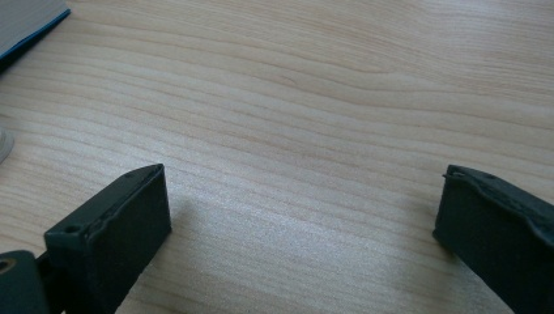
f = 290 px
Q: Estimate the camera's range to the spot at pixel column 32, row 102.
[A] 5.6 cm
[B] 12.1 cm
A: B
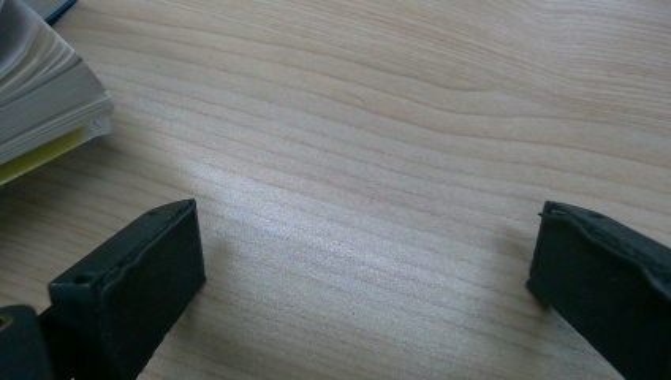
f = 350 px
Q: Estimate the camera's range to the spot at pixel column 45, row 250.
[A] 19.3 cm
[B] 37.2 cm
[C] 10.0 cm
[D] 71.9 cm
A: C
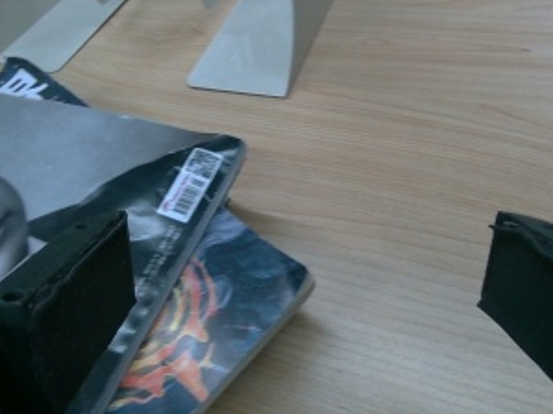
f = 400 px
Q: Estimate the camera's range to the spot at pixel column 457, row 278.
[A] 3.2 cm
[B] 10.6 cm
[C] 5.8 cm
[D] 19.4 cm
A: D
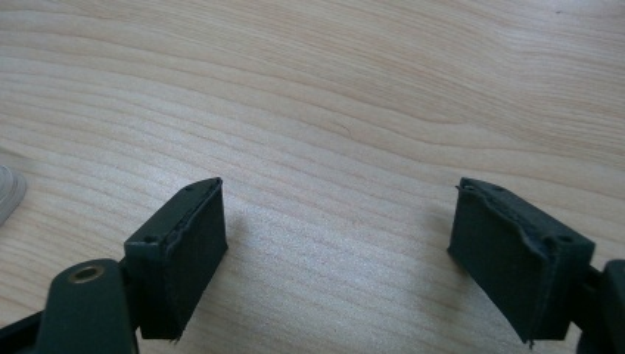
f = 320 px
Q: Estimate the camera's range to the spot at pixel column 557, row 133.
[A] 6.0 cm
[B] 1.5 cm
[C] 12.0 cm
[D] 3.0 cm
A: C
